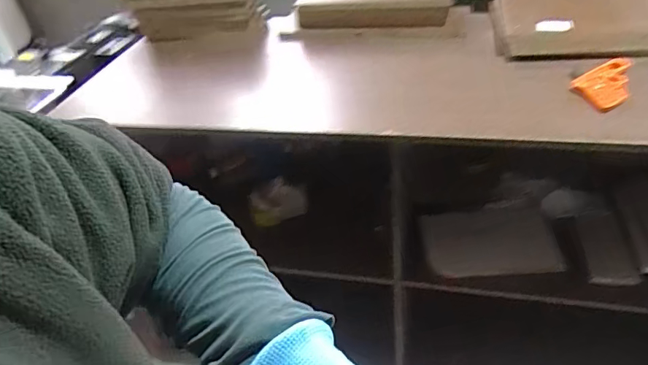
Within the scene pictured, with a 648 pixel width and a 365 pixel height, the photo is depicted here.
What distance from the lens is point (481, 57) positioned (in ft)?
3.799

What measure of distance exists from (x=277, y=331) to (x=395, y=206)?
4.132 feet

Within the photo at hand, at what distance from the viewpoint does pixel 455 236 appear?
4.654 feet

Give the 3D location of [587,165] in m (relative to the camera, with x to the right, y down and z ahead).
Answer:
(0.705, -0.046, 1.314)

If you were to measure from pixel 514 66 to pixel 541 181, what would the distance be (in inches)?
16.00

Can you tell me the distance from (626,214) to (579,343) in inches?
23.60

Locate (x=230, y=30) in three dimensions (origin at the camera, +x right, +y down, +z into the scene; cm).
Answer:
(-27.6, -44.8, 144.5)

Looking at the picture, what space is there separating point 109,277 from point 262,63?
120.9 centimetres

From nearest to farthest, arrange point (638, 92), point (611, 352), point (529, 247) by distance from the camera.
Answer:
point (638, 92), point (529, 247), point (611, 352)

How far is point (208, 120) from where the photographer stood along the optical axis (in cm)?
153.1

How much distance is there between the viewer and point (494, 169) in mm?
1401

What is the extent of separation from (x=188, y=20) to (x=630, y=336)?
1.704 m

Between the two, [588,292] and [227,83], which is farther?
[227,83]

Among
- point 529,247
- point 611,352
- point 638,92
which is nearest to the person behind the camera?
point 638,92

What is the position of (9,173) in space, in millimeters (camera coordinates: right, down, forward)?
(-119, -3, 186)

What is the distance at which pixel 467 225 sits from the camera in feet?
4.578

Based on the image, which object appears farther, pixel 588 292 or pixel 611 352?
pixel 611 352

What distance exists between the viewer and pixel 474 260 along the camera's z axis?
4.593 feet

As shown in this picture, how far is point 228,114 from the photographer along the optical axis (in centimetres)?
152.0

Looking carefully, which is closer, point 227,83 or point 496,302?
point 227,83

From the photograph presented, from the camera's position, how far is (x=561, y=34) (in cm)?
111.2

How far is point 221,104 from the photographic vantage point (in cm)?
150.2

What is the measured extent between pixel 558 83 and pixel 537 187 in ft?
1.365
